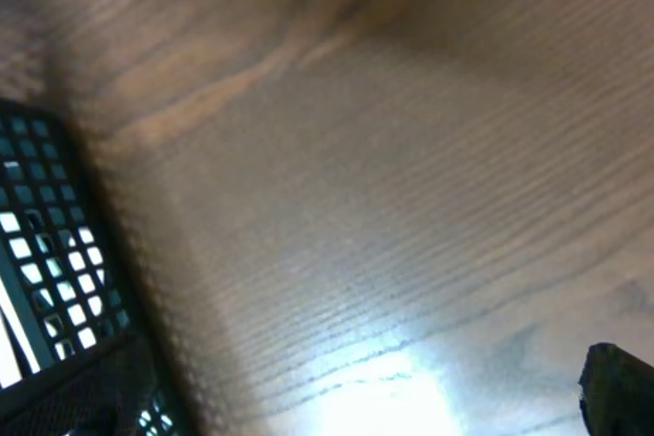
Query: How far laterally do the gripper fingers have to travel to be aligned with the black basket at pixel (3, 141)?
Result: Left: 17.0 cm.
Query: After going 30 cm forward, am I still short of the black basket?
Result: No.
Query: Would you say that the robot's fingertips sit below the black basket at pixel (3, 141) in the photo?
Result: Yes.
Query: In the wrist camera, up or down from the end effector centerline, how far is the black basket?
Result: Up: 0.9 cm.
